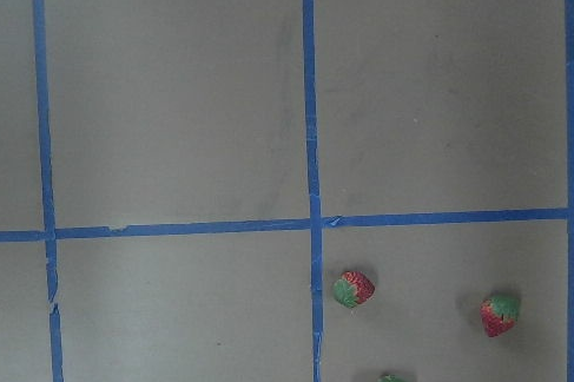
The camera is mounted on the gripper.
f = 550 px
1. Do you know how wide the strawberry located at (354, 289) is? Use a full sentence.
The estimated width of the strawberry located at (354, 289) is 1.1 inches.
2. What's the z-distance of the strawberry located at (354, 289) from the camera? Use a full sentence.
Relative to the camera, the strawberry located at (354, 289) sits at a depth of 19.1 inches.
